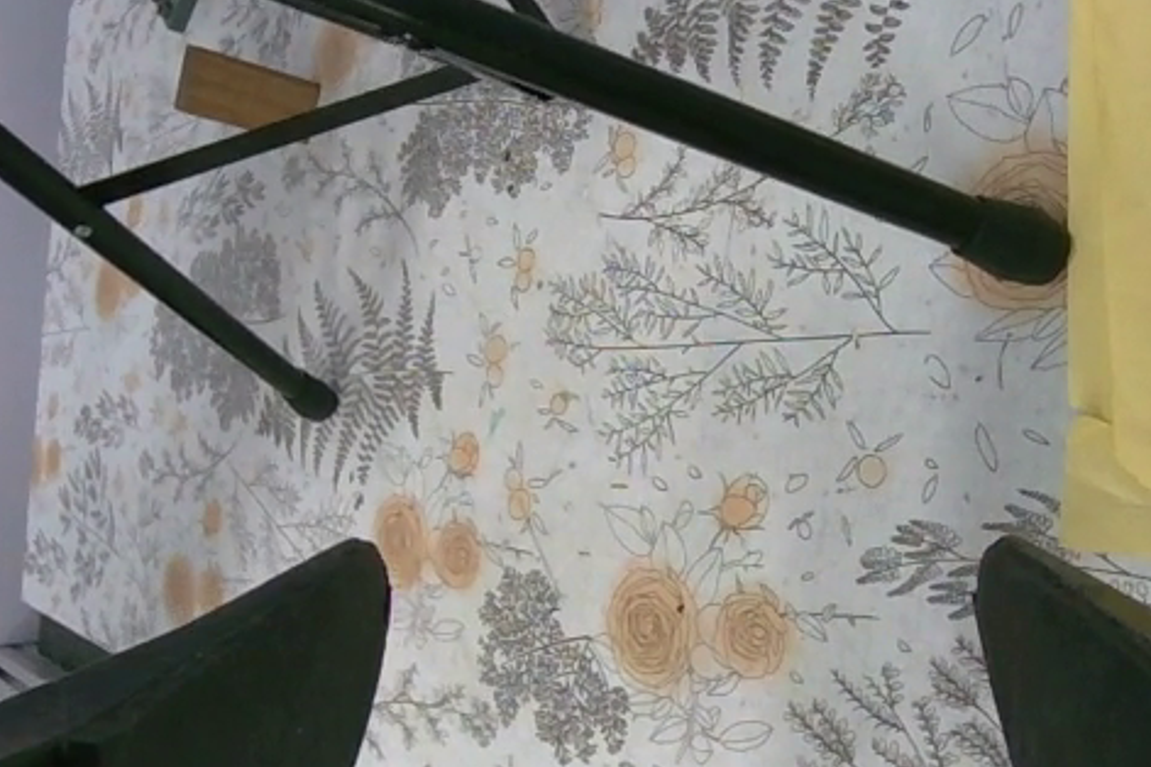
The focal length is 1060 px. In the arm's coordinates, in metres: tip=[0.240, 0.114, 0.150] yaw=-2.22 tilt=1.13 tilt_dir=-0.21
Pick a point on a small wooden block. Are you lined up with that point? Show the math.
Small wooden block: at (233, 91)
Going straight down, the gripper lands at: (1084, 536)
Gap right in the picture ≈ -0.363 m
Gap up in the picture ≈ 0.199 m
Picture right, in the arm's axes = (cos(yaw), sin(yaw)) = (cos(-2.22), sin(-2.22)) = (-0.605, -0.797)
Picture up, in the arm's axes = (-sin(yaw), cos(yaw)) = (0.797, -0.605)
Move = gap right × picture right + gap up × picture up = -0.363 × (-0.605, -0.797) + 0.199 × (0.797, -0.605) = (0.378, 0.169) m
Target = tip + move = (0.240, 0.114) + (0.378, 0.169) = (0.618, 0.283) m
Length of the move = √(0.378² + 0.169²) = 0.414 m
Lined up (within 0.02 m)? 0.414 ≥ 0.02, so no
